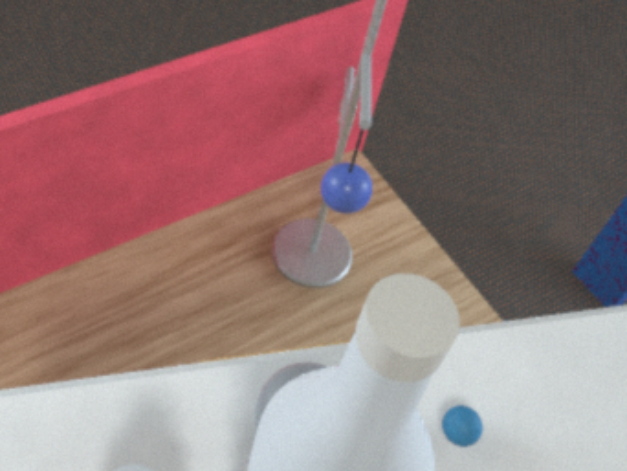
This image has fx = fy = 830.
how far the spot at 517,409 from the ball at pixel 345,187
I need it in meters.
about 0.34 m
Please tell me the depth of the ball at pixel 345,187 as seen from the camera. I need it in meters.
about 0.87 m
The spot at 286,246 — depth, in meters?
about 1.23 m
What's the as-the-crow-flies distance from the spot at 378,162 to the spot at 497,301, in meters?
about 0.49 m
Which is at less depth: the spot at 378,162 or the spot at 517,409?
the spot at 517,409
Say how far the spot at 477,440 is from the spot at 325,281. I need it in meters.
about 0.65 m
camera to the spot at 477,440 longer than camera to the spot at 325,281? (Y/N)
N
